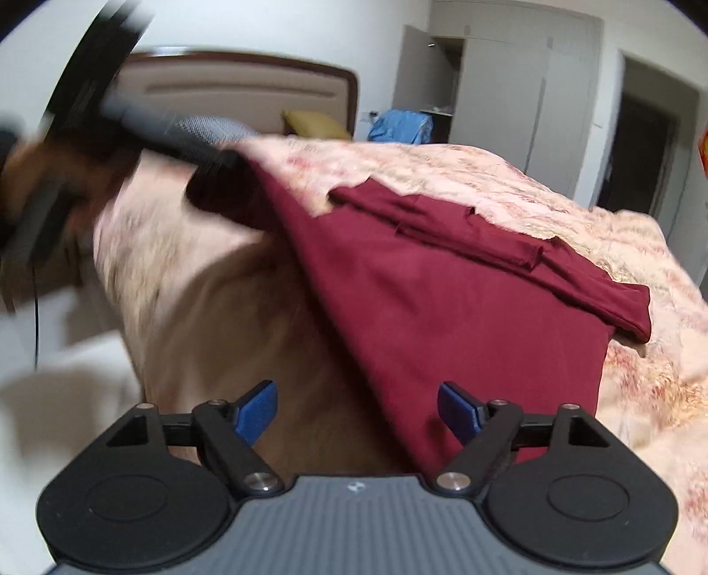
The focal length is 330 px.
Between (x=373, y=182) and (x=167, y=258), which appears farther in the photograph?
(x=373, y=182)

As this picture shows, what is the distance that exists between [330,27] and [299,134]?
3.677 ft

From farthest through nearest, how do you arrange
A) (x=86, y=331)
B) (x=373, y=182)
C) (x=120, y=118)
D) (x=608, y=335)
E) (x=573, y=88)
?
(x=573, y=88) > (x=86, y=331) > (x=373, y=182) > (x=608, y=335) > (x=120, y=118)

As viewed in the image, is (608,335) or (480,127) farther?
(480,127)

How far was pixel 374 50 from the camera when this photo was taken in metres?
2.220

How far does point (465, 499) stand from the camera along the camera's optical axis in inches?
2.04

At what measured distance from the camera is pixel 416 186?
2.373 ft

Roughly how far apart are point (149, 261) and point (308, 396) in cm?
26.3

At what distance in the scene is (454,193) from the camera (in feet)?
2.381

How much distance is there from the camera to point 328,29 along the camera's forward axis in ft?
6.009

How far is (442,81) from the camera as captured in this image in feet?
9.740

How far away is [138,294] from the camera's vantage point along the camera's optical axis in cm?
28.8

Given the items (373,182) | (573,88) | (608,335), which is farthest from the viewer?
(573,88)

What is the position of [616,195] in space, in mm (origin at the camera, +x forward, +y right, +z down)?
(2979, 3219, -1381)

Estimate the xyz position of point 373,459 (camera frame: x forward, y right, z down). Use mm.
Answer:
(152, 8, 77)

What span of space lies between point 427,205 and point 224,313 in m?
0.425

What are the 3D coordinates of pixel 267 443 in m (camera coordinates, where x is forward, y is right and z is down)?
(0.166, -0.050, 0.076)

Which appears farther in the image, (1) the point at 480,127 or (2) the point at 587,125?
(1) the point at 480,127

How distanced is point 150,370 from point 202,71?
178.7 cm

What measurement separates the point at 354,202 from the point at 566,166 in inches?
107.25

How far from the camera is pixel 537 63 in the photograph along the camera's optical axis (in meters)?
1.966

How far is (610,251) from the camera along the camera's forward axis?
0.554 meters

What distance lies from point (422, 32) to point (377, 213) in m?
3.366
